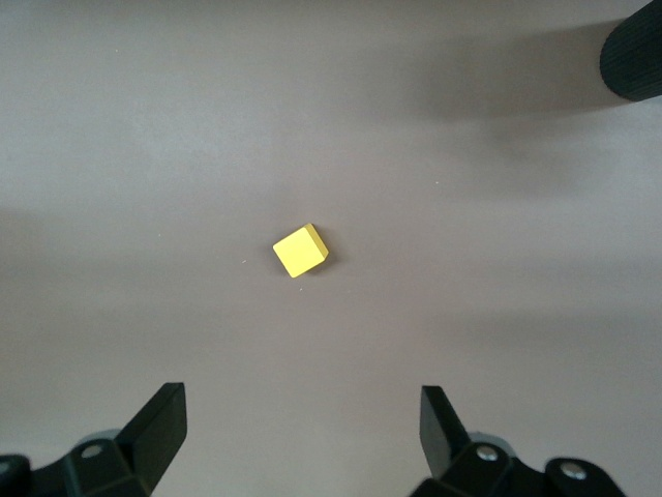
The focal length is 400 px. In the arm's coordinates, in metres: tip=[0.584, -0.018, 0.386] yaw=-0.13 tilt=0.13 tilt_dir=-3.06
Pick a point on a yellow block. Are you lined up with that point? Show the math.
Yellow block: at (300, 251)
Where the gripper would land: (359, 253)
Offset right in the picture ≈ -0.071 m
Offset up in the picture ≈ 0.011 m
Picture right, in the arm's axes = (cos(yaw), sin(yaw)) = (cos(-0.13), sin(-0.13)) = (0.992, -0.130)
Picture up, in the arm's axes = (-sin(yaw), cos(yaw)) = (0.130, 0.992)
Move = offset right × picture right + offset up × picture up = -0.071 × (0.992, -0.130) + 0.011 × (0.130, 0.992) = (-0.069, 0.020) m
Goal = tip + move = (0.584, -0.018) + (-0.069, 0.020) = (0.515, 0.002) m
Distance to move = √((-0.069)² + 0.020²) = 0.072 m
Lined up (within 0.02 m)? 0.072 ≥ 0.02, so no
